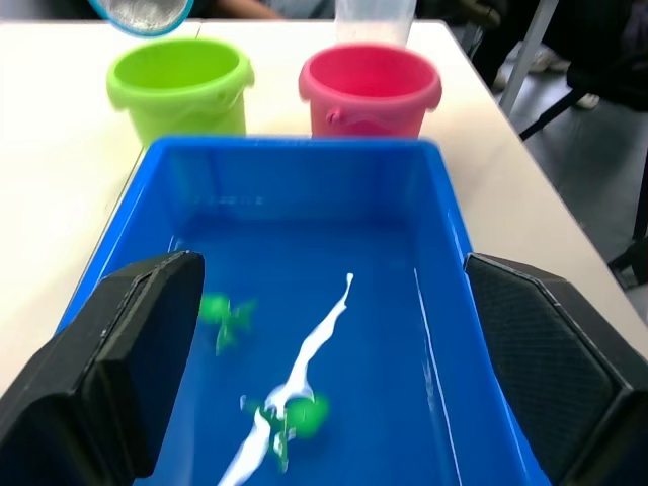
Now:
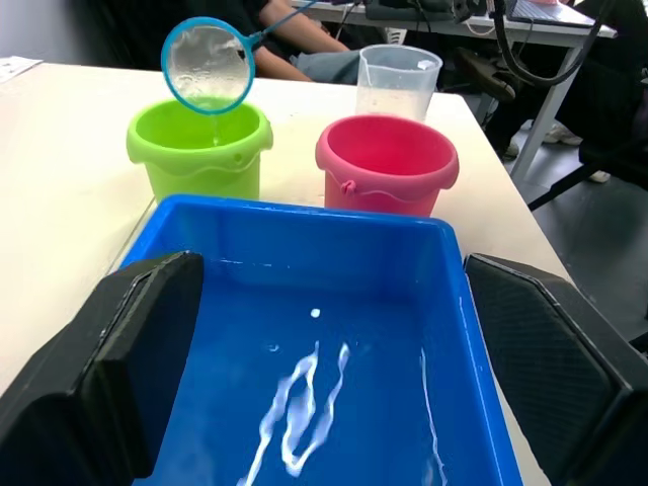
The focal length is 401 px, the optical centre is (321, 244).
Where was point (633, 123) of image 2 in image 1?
[622, 39]
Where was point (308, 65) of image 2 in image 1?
[282, 4]
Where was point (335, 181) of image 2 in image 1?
[320, 111]
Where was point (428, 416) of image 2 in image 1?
[426, 323]
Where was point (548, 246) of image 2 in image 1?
[534, 164]
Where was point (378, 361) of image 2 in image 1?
[376, 280]
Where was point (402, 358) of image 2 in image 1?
[398, 275]
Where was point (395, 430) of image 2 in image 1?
[396, 337]
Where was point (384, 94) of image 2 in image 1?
[363, 23]
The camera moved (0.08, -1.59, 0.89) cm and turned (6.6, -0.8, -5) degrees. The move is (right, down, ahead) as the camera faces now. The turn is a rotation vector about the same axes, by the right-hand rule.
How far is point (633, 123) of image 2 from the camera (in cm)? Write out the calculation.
In image 1: (622, 39)
Lens distortion: too large to triangulate
Depth ≈ 107.1 cm
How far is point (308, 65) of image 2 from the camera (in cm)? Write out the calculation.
In image 1: (282, 4)
Lens distortion: small
Without the rotation = (282, 4) rotated by (-6.6, 0.8, 5) degrees = (308, 61)
Shift in y = 61 - 65 = -4 px, too small to triangulate
Depth ≈ 98.5 cm
